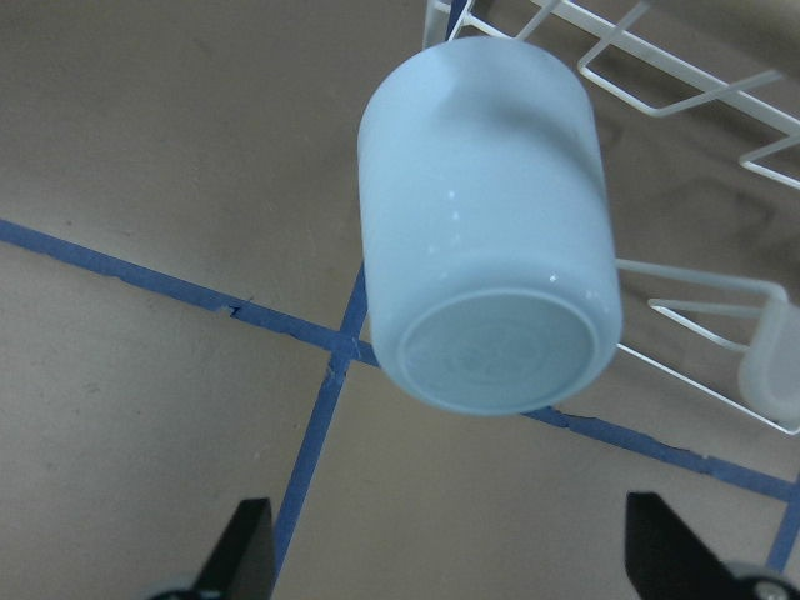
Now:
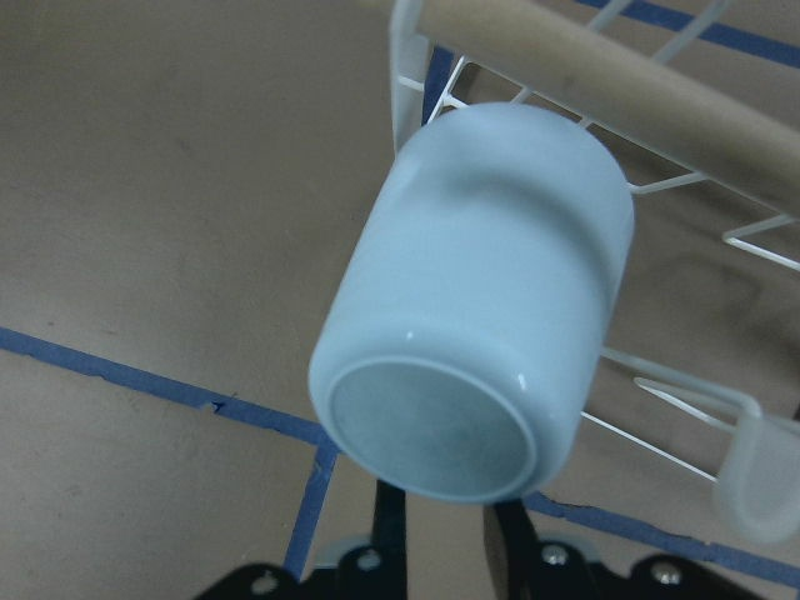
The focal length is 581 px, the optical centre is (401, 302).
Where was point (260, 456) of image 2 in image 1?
[275, 360]
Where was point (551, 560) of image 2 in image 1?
on the gripper
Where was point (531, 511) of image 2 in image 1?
[538, 421]
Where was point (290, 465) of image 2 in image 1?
[304, 370]
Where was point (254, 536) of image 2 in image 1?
[267, 437]
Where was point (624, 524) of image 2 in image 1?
[625, 436]
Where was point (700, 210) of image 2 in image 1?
[719, 131]
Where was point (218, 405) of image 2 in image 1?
[234, 309]
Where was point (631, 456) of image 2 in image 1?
[636, 372]
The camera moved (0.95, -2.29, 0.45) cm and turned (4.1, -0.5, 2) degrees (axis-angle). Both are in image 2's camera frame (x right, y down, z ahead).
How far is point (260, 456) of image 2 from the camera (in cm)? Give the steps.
Match in image 1: (275, 360)
Lens distortion: small
With the camera's turn undone = (275, 360) rotated by (-4.1, 0.5, -2) degrees = (282, 407)
Parallax in y = 407 - 456 = -49 px
Pixels from centre = 407 - 302 = 105 px
Depth = (focal length × move down - pixels from centre × move ahead) / parallax = (581 × (-2.29) - 105 × 0.45) / (-49) = (-1330.49 - 47.25) / (-49) = -1377.74 / (-49) = 28.1 cm
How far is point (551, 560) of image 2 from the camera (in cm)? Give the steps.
Match in image 1: it moves with the camera, so can't triangulate
Depth by eye ≈ 11.1 cm
